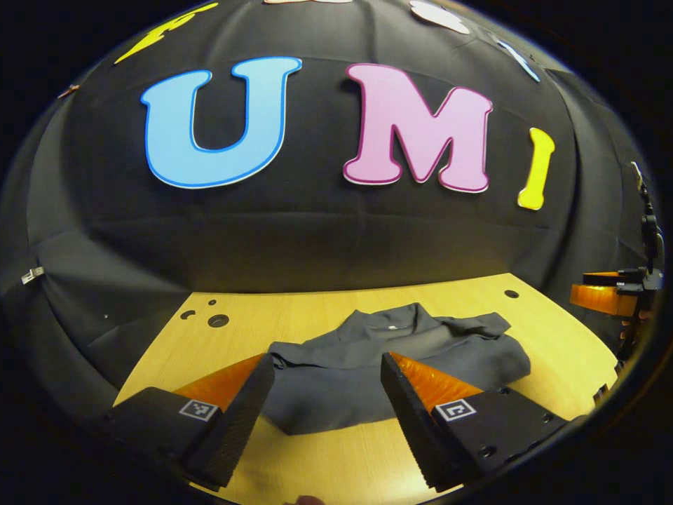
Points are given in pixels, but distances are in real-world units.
For the log: distance between point [167, 375] and point [432, 287]?
~69.8 cm
Quick one: how much further out is point [369, 219] than point [208, 359]?
~13.8 cm
Compare the depth of point [200, 404] and point [167, 375]; which is closer to the camera?
point [200, 404]
distance camera point [162, 343]
~34.5 cm
